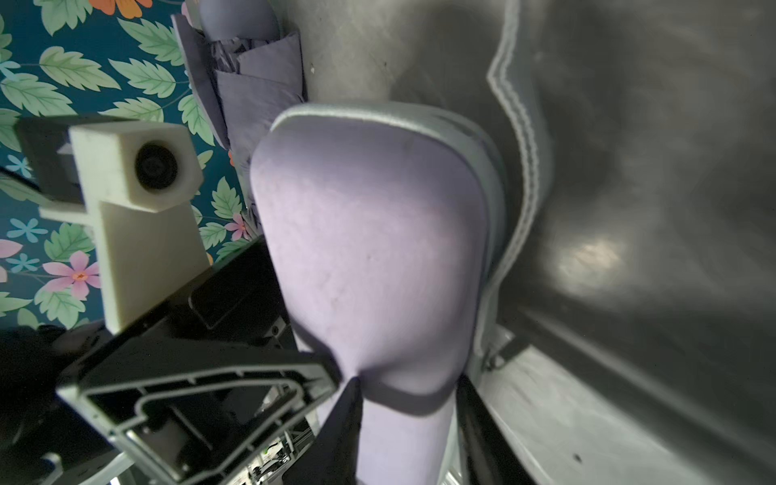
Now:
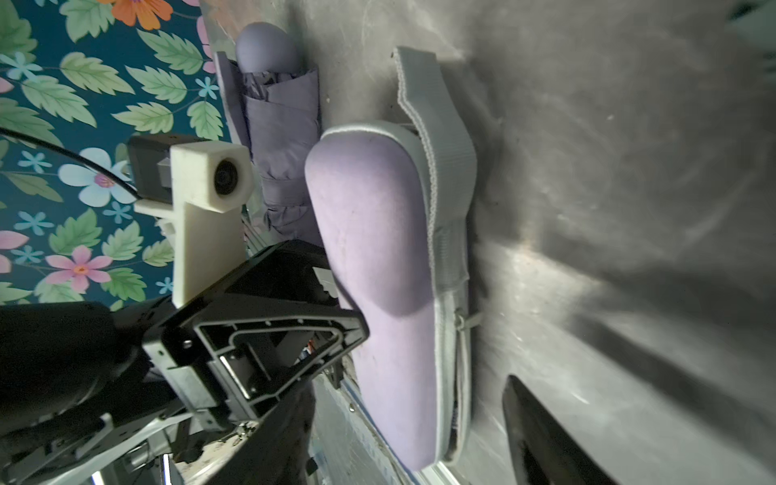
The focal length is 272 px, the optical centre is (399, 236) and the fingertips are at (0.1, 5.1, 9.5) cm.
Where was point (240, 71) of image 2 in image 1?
[206, 41]
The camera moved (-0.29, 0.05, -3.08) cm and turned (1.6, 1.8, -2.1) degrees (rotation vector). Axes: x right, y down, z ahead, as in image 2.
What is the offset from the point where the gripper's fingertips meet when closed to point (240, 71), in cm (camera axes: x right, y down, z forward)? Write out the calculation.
In image 1: (206, 41)
Lens distortion: small
Without the rotation = (206, 41) rotated by (-1.6, -1.8, 2.1) degrees = (204, 41)
Parallax in x = 204 − 240 = -36 px
Pixels from centre = 204 − 399 = -195 px
Depth = (focal length × move right − pixels from centre × move ahead) ÷ parallax = (272 × (-0.29) − (-195) × (-3.08)) ÷ (-36) = (-78.88 − 600.6) ÷ (-36) = -679.48 ÷ (-36) = 18.9 cm
Right of the camera ≈ -11.2 cm
Down from the camera ≈ -10.7 cm
Offset = (right, down, depth) − fingertips = (-11.2, -10.7, 18.9) − (0.1, 5.1, 9.5) = (-11.3, -15.8, 9.4) cm
Between the fingers? no
